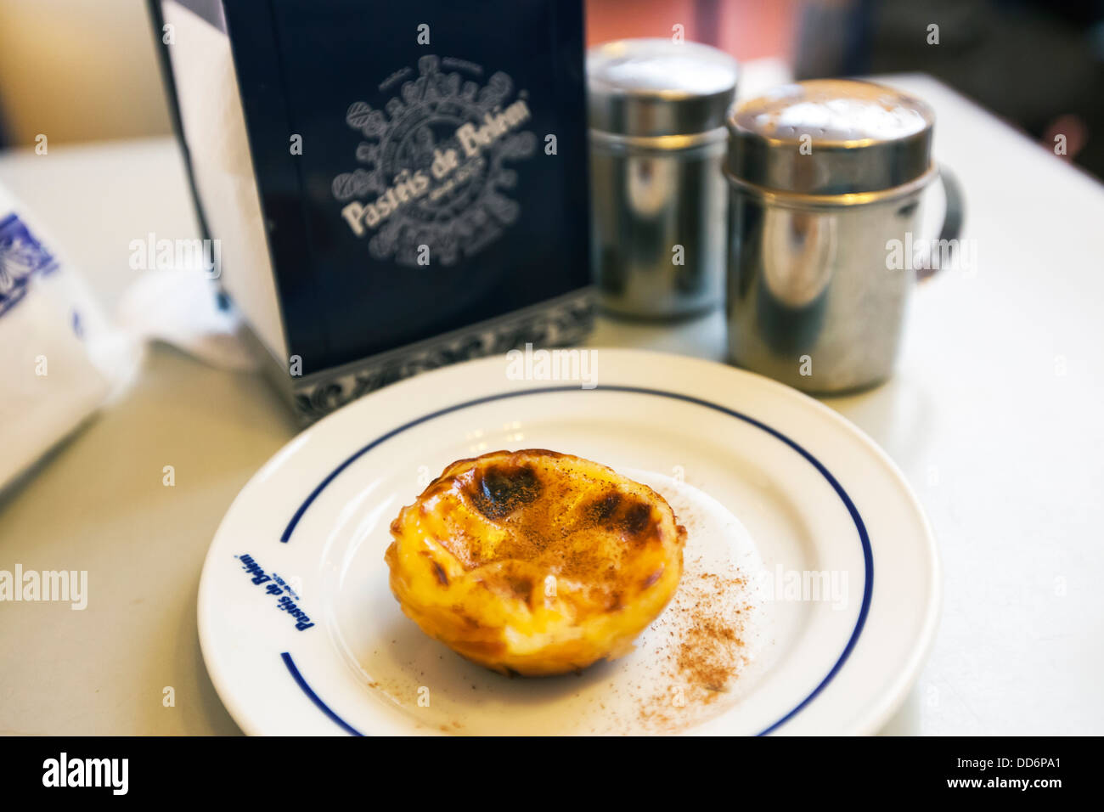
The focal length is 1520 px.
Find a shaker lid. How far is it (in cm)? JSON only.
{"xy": [829, 137], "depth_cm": 44.9}
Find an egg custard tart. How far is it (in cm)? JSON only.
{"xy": [536, 561], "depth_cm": 39.8}
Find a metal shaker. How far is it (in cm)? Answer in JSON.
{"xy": [826, 230], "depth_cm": 46.2}
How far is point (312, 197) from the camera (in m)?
0.449
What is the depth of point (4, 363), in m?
0.461
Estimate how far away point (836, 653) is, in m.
0.378
